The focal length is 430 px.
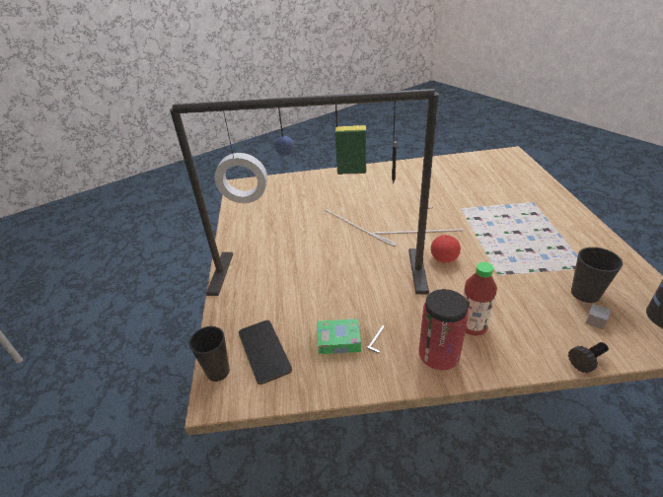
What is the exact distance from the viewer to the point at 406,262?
1095 millimetres

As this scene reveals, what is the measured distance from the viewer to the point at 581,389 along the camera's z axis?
1.691 meters

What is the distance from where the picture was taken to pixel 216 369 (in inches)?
32.03

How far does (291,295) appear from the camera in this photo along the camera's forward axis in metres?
1.024

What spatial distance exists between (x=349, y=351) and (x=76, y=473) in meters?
1.292

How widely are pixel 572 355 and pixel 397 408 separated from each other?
342 mm

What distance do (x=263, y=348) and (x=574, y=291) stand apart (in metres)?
0.685

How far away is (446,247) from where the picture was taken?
104.5 cm

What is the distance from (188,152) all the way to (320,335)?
0.469 metres

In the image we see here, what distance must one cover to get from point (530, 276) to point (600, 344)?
235mm

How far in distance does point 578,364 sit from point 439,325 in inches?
11.23

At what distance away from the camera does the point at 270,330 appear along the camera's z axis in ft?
3.044

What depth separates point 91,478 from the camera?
1.491m

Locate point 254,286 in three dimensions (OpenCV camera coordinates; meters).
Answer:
(-0.192, 0.094, 1.055)

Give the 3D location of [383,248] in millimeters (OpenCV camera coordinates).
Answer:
(136, -1, 1148)

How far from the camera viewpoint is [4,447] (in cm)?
159.7

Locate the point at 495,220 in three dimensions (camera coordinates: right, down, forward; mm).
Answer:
(454, -77, 1217)

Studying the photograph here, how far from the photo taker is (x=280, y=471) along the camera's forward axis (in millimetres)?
1486
